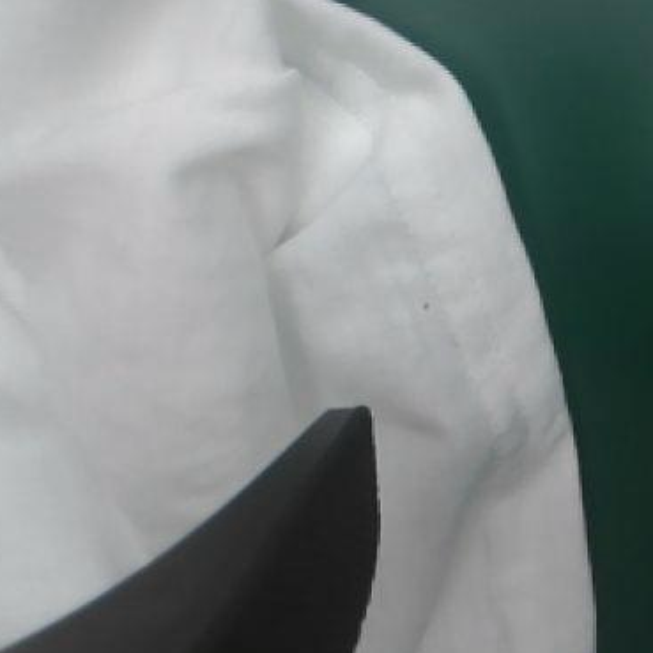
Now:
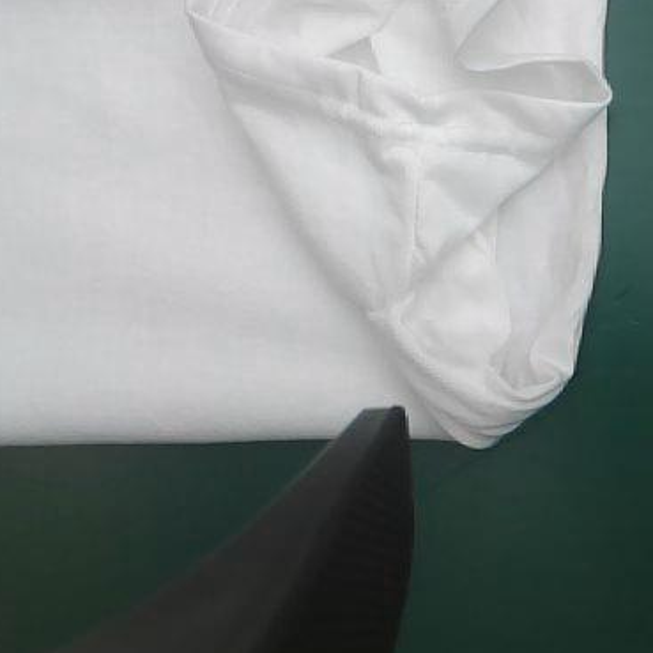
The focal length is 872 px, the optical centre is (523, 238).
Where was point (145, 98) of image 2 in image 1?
out of view
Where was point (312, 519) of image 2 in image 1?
on the gripper
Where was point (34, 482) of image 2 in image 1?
out of view
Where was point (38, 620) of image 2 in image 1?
out of view
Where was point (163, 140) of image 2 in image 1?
out of view
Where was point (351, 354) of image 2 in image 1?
out of view
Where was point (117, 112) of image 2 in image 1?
out of view
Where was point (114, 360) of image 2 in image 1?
out of view
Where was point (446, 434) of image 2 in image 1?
out of view
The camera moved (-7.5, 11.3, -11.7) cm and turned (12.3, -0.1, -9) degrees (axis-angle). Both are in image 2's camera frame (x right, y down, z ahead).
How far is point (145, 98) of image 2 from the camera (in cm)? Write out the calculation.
Same point in image 1: out of view, so can't triangulate
Depth ≈ 29.8 cm
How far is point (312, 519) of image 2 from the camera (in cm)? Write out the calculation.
Same point in image 1: it moves with the camera, so can't triangulate
Depth ≈ 8.9 cm
